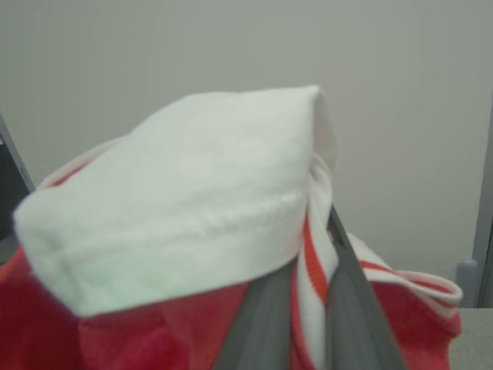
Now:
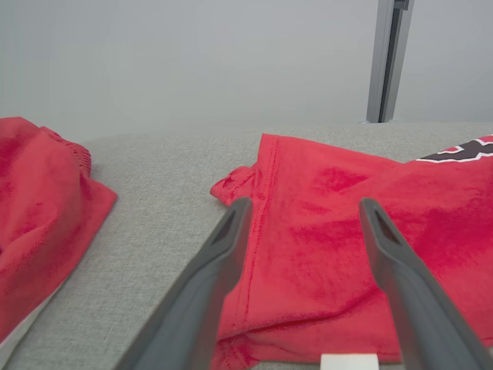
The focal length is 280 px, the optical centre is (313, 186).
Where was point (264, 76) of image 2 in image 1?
[353, 217]
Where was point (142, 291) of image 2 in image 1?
out of view
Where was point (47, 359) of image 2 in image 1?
out of view
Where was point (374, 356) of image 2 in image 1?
out of view
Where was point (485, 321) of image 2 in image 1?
out of view
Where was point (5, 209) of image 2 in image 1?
out of view
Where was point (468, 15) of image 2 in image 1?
out of view
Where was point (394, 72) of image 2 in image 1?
out of view
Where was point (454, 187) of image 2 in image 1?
out of view
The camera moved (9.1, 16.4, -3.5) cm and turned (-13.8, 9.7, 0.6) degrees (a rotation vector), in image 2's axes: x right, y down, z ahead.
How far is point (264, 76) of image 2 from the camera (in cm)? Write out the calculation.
Same point in image 1: (353, 217)
Lens distortion: small
Without the rotation = (353, 217) rotated by (13.8, -9.7, -0.6) degrees = (305, 149)
Shift in y = 149 - 76 = 73 px
Pixels from centre = 149 - 186 = -37 px
Depth = (focal length * move down - pixels from centre * move ahead) / shift = (280 * 16.4 - (-37) * (-3.5)) / 73 = (4592 - 129.5) / 73 = 4462.5 / 73 = 61.1 cm
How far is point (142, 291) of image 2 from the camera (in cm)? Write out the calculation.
Same point in image 1: out of view, so can't triangulate
Estimated depth: about 17.2 cm
